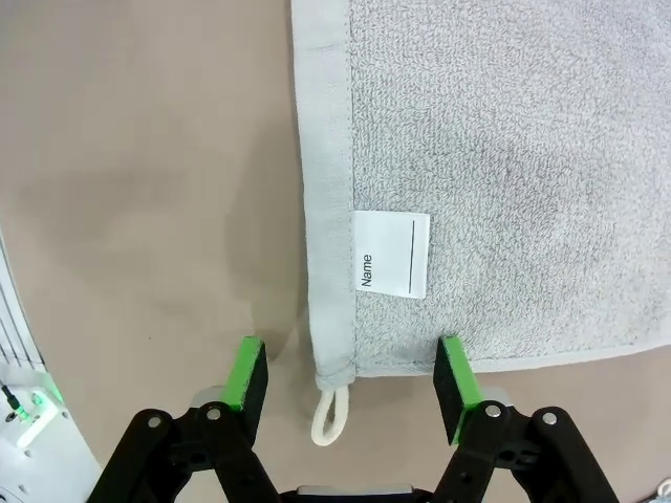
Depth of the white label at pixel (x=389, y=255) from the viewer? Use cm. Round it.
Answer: 14
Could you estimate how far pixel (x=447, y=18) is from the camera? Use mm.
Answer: 106
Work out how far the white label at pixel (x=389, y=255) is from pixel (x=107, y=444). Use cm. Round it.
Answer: 22
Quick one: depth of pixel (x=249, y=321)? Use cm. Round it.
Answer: 15
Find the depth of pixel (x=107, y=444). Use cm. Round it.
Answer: 20
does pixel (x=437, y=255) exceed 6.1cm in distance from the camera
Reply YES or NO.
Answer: YES
